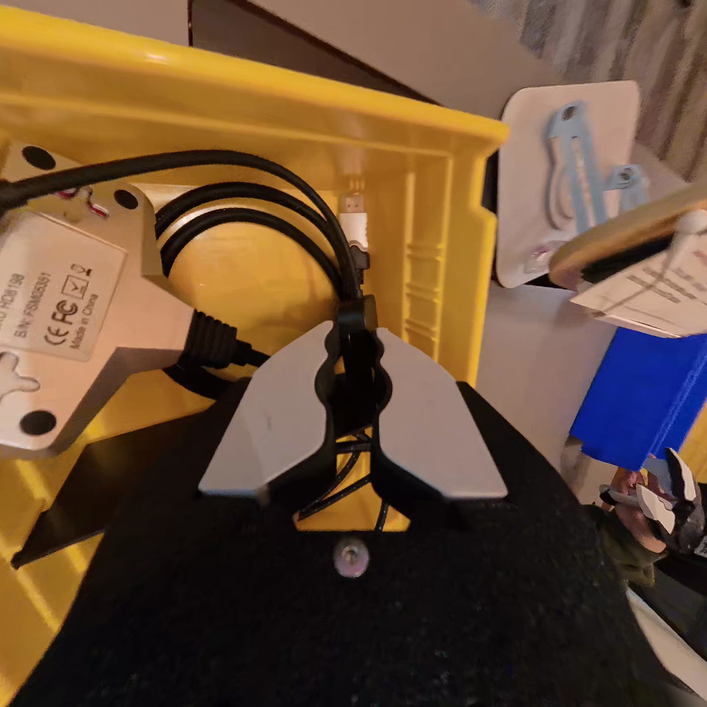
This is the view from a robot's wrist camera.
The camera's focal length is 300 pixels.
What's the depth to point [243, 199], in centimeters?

Roughly 16.9 centimeters

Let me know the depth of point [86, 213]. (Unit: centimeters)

Roughly 9.6 centimeters

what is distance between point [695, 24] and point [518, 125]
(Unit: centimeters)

Roughly 253.3 centimeters

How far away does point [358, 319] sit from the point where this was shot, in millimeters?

Roughly 128 millimeters

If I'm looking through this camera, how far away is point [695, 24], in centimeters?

Roughly 151.8 centimeters

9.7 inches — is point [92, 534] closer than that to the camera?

Yep

